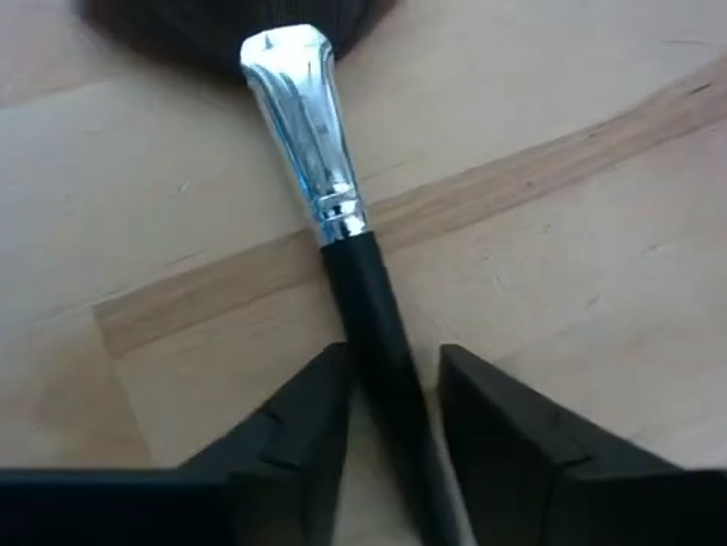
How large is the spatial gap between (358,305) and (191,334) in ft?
0.102

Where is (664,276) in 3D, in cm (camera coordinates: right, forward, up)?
(6.4, 10.6, -0.1)

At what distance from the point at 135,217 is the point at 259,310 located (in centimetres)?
2.8

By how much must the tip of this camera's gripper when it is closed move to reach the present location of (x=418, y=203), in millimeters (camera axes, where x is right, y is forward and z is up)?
(3, -14, 34)

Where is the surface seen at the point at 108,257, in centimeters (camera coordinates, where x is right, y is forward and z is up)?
(-4.6, 8.6, 0.3)

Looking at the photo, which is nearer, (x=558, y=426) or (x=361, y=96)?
(x=558, y=426)

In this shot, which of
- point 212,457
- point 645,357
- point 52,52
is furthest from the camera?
point 645,357

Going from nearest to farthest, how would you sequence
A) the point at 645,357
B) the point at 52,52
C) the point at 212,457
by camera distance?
the point at 212,457 → the point at 52,52 → the point at 645,357

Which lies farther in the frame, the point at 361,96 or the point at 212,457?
the point at 361,96

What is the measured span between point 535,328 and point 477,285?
0.015 meters

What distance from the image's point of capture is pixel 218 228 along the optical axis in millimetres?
89

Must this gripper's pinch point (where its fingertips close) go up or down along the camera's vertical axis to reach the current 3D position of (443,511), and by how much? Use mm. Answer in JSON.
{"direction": "down", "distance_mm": 24}

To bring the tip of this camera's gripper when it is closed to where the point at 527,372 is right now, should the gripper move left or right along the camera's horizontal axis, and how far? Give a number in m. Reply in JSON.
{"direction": "right", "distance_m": 0.026}

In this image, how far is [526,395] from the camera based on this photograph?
0.261 ft

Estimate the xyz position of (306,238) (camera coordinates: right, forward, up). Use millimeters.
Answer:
(-11, 92, 6)

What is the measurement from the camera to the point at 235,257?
9.0cm

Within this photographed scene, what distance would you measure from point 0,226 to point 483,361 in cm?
9.0

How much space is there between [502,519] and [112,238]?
0.079 metres

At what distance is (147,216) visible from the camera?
87 mm

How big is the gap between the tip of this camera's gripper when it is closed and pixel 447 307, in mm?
20

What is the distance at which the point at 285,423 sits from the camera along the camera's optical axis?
0.224 feet

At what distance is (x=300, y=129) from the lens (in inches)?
3.35

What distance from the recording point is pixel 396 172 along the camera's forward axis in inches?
3.74

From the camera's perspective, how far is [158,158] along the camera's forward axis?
87 mm

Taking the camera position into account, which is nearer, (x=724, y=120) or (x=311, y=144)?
(x=311, y=144)

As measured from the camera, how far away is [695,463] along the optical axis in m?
0.108

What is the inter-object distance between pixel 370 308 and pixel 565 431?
0.036 metres
